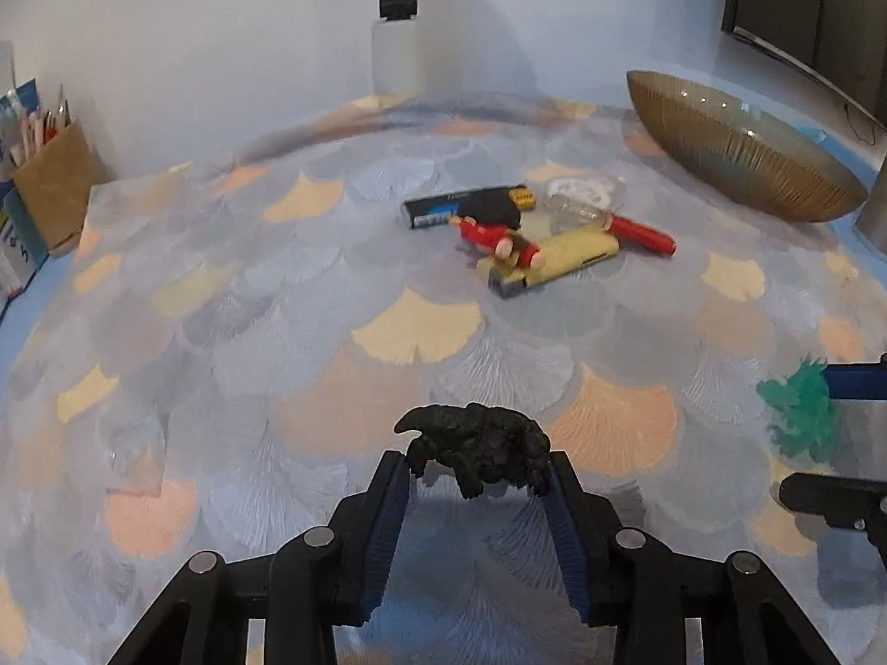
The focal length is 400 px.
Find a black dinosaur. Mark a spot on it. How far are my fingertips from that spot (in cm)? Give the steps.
Where the fingertips would meet: at (469, 464), depth: about 13.1 cm
Black dinosaur: at (476, 439), depth: about 10.9 cm
Ahead = object depth - fingertip depth = 10.9 - 13.1 = -2.2 cm
Right of the fingertips: about 0.2 cm
Down from the fingertips: about -1.3 cm
Total distance = sqrt(ahead^2 + right^2 + down^2) = sqrt((-2.2)^2 + 0.2^2 + (-1.3)^2) = 2.6 cm
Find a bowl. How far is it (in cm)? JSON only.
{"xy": [742, 153], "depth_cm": 20.3}
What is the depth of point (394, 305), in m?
0.179
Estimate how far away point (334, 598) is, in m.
0.063
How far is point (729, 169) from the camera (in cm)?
22.5
